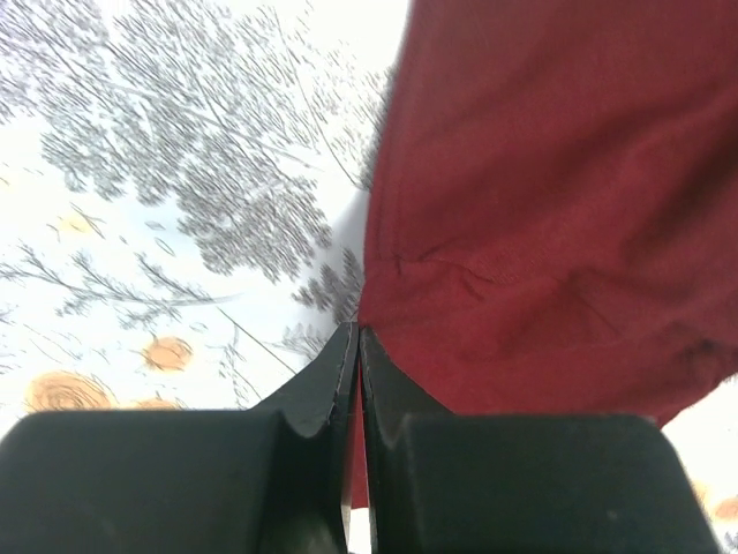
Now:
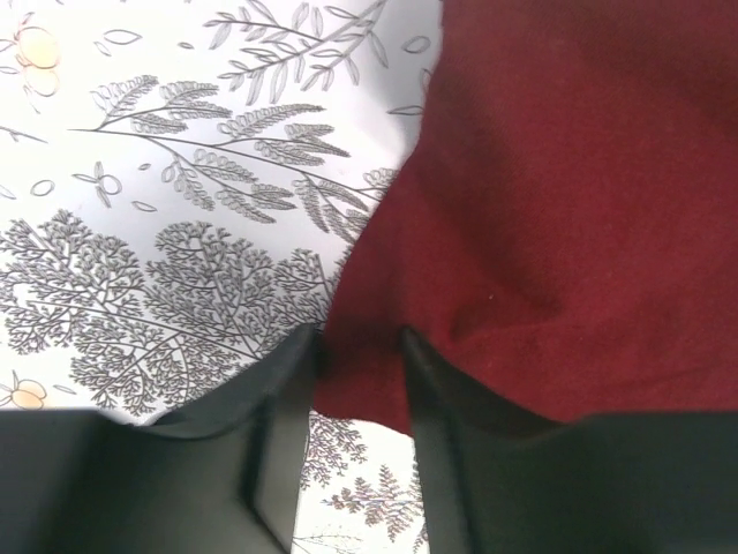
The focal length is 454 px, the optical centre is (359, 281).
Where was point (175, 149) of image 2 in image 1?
out of view
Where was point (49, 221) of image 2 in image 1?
out of view
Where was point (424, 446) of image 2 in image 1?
on the gripper
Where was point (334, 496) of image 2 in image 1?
[303, 290]
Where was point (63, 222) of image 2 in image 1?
out of view
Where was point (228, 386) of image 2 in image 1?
on the gripper
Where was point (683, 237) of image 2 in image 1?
out of view
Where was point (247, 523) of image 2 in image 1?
on the gripper
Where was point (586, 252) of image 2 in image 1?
out of view
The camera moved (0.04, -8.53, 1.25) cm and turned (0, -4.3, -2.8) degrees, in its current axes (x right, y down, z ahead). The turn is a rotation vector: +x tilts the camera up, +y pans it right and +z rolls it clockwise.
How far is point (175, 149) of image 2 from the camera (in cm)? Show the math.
In image 1: out of view, so can't triangulate
Depth by eye ≈ 12.6 cm
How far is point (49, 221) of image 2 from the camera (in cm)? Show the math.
In image 1: out of view, so can't triangulate
Depth by eye ≈ 13.4 cm
